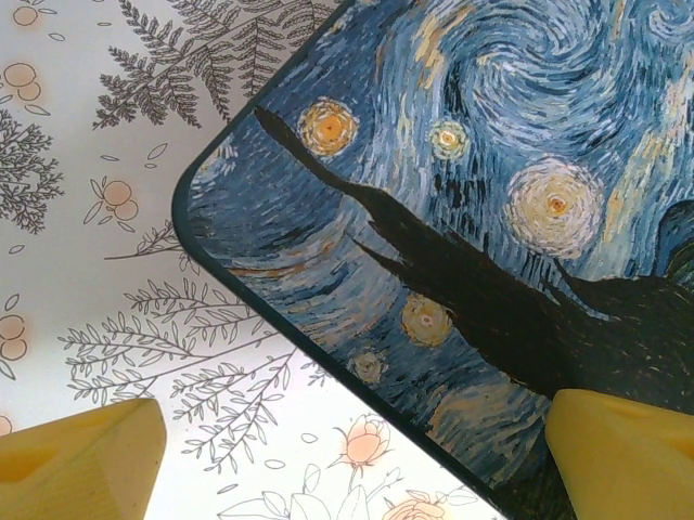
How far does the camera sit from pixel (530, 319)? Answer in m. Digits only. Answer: 0.095
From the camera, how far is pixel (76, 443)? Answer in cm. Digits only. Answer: 7.0
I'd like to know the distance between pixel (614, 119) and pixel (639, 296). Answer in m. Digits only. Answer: 0.043
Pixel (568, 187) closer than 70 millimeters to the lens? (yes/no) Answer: no
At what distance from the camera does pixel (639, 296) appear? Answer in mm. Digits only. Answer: 98
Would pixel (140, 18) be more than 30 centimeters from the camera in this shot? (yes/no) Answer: no
